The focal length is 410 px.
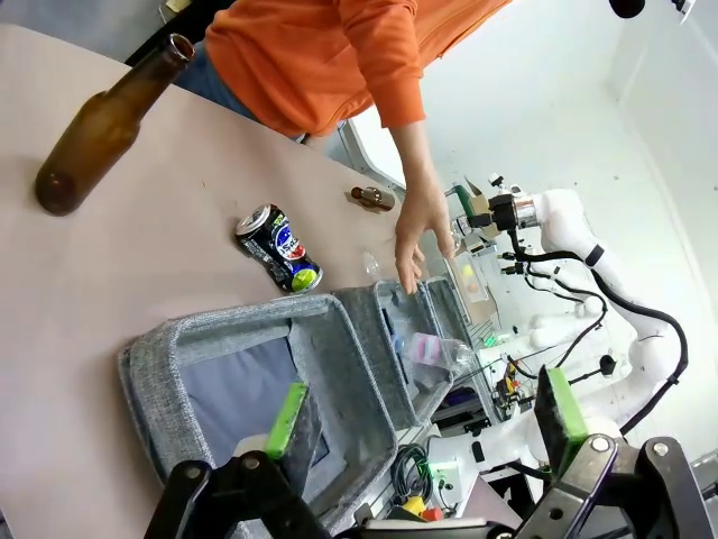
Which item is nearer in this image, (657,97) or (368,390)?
(368,390)

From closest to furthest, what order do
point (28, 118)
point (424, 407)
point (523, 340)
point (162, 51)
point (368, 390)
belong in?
point (162, 51), point (28, 118), point (368, 390), point (424, 407), point (523, 340)

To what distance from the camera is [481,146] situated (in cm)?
369.4

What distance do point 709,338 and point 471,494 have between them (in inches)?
116.35

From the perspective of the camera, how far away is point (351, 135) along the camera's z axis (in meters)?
1.266

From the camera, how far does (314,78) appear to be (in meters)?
0.643

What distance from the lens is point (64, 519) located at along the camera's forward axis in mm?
198

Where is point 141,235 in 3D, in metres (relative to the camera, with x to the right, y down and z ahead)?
(-0.223, -0.041, 0.377)

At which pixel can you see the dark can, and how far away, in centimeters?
(279,249), 52.4 centimeters

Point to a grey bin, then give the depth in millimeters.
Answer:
(145,361), 275 millimeters

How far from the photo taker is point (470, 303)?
7.969ft

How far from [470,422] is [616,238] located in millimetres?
2138

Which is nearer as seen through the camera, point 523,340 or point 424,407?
point 424,407

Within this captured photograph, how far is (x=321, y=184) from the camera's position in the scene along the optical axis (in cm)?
81.9

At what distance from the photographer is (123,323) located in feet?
1.061

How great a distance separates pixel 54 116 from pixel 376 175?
111.9cm

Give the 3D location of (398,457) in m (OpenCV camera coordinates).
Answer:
(0.096, 0.437, 0.911)

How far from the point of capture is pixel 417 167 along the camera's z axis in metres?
0.543

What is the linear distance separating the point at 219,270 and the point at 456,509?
94.2 cm
